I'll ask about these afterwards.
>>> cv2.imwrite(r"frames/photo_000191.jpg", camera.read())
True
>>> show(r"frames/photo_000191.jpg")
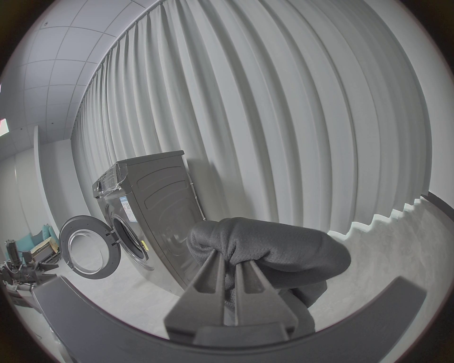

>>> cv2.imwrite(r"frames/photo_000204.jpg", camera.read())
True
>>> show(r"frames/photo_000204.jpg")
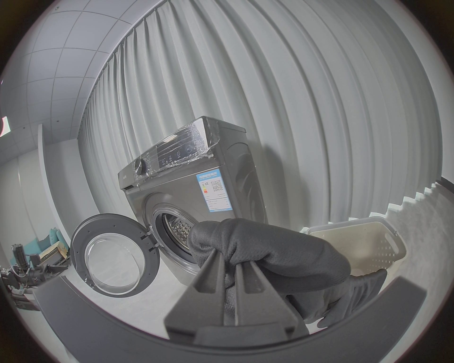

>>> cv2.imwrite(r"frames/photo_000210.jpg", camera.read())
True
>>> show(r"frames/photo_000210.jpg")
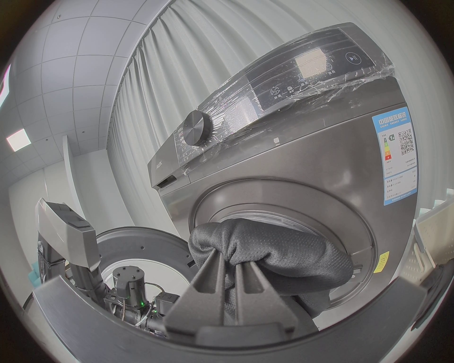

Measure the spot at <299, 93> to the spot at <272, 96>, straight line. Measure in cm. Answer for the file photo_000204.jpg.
roughly 16.5 centimetres
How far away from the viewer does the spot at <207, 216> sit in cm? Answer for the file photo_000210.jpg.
roughly 28.9 centimetres
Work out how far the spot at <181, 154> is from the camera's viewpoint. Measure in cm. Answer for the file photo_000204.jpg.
roughly 29.8 centimetres
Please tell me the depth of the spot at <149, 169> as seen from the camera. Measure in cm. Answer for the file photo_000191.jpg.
roughly 48.4 centimetres
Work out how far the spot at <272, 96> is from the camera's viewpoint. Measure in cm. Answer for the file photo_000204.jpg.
roughly 63.1 centimetres
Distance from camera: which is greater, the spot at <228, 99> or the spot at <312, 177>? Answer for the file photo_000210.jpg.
the spot at <228, 99>
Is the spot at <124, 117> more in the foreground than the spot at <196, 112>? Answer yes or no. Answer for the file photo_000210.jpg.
no
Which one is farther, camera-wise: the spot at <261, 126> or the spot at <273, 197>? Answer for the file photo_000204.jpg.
the spot at <273, 197>
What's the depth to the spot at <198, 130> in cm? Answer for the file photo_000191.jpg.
roughly 84.5 centimetres
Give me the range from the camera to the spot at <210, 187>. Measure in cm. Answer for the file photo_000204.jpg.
roughly 30.8 centimetres
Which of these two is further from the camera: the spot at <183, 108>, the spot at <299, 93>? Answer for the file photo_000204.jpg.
the spot at <183, 108>
